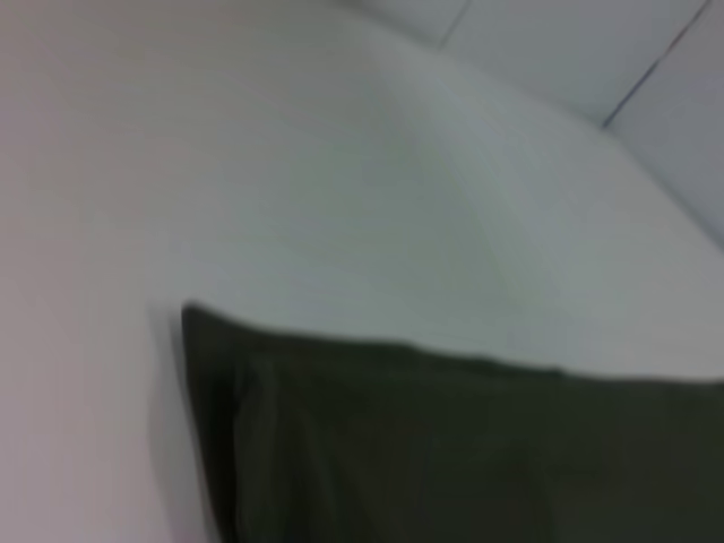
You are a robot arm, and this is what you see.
Is the point at (x=222, y=181) more distant from the camera than 0.6 metres? No
Is the point at (x=455, y=184) more distant from the camera than 0.4 metres? Yes
Is the point at (x=172, y=165) more distant from the camera than 0.6 metres? No
Is the point at (x=472, y=61) more distant from the camera than 0.4 metres? Yes
Is the point at (x=175, y=247) more distant from the camera than 0.8 metres? No
Is the point at (x=536, y=417) more distant from the camera than 1 metre? No
How far off is the point at (x=641, y=79) from whoever took this picture? Answer in a sentence. The camera is 1.164 metres from the point at (x=641, y=79).
